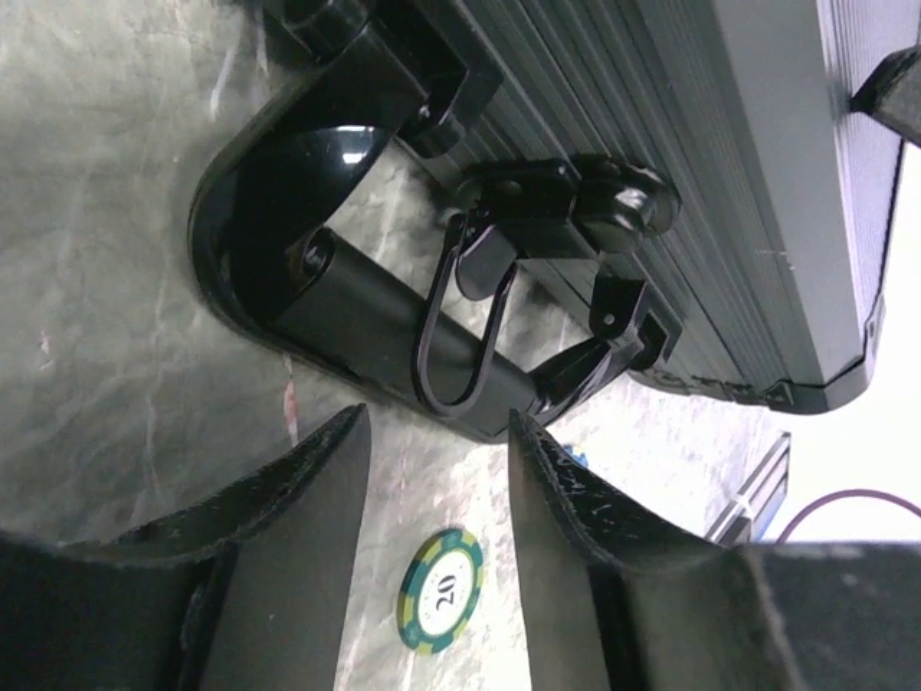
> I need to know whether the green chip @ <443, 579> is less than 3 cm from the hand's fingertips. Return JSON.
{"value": false}
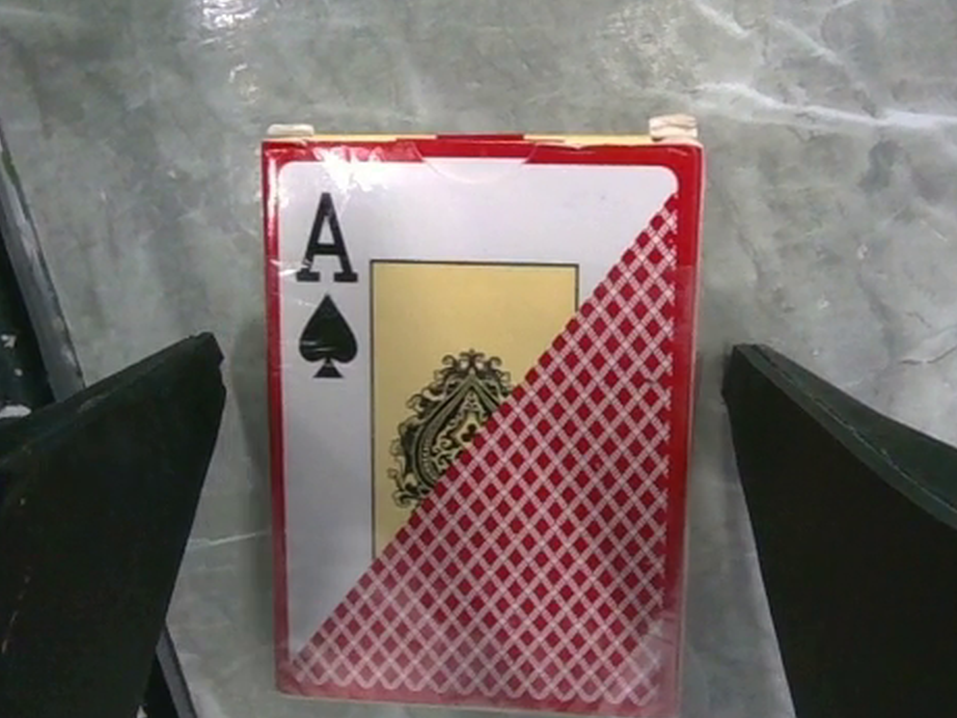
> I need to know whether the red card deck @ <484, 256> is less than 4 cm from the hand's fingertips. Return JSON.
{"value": true}
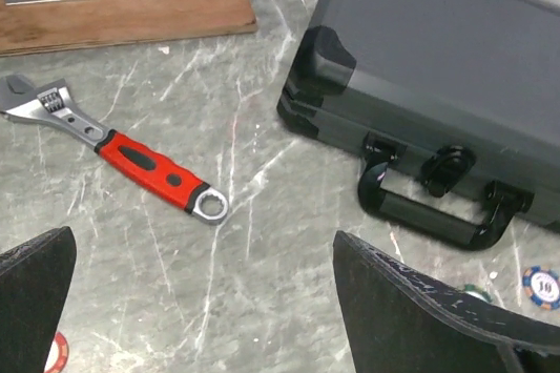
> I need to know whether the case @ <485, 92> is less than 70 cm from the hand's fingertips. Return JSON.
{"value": true}
